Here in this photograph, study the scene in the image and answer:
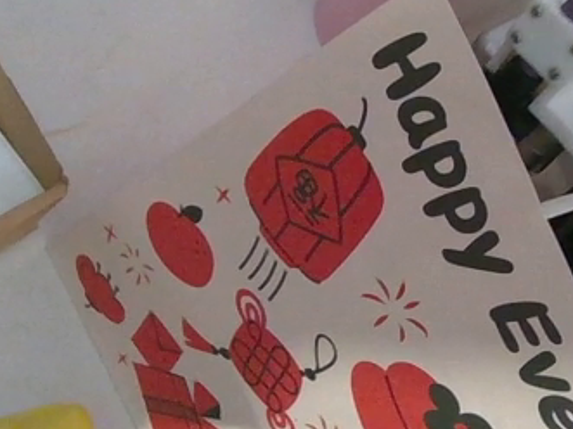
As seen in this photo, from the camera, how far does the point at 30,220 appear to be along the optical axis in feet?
1.046

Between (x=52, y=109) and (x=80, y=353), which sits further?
(x=52, y=109)

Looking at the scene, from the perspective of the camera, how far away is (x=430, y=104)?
0.157 meters

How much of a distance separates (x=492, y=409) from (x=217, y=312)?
0.112 m

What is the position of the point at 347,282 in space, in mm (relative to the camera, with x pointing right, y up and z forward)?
(18, -20, 197)

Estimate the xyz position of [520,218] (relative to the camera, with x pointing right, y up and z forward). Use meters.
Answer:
(0.053, -0.001, 0.150)

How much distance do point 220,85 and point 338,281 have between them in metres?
0.279

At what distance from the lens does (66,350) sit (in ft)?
1.156

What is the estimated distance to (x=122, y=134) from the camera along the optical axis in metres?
0.403

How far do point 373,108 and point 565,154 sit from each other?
0.181 ft

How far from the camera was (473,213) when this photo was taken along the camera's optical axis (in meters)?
0.158

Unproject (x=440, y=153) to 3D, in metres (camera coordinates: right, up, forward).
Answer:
(0.037, 0.015, 0.160)

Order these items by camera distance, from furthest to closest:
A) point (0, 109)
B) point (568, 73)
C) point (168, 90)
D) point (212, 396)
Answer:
point (168, 90) → point (0, 109) → point (212, 396) → point (568, 73)

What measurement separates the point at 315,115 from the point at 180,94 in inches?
10.35

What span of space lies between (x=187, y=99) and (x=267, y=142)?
244 millimetres

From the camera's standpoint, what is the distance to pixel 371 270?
0.188 m

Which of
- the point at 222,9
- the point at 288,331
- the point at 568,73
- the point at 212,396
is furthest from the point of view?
the point at 222,9

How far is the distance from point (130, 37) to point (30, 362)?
196mm

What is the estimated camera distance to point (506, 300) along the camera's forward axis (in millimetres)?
160

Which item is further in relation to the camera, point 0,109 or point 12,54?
point 12,54

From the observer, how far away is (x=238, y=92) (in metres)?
0.457

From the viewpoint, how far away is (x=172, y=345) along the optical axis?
0.289 m

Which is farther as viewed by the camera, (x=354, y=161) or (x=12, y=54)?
(x=12, y=54)
